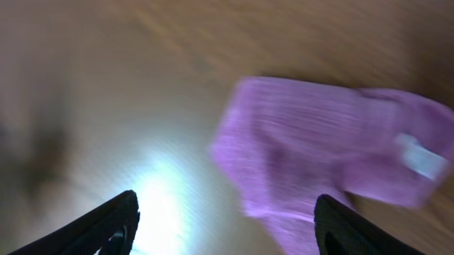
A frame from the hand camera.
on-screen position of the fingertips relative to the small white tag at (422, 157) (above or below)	below
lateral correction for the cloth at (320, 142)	right
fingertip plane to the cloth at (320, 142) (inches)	5
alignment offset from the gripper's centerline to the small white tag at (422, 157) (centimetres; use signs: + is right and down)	(17, 4)
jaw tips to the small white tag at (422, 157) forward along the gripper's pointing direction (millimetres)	102
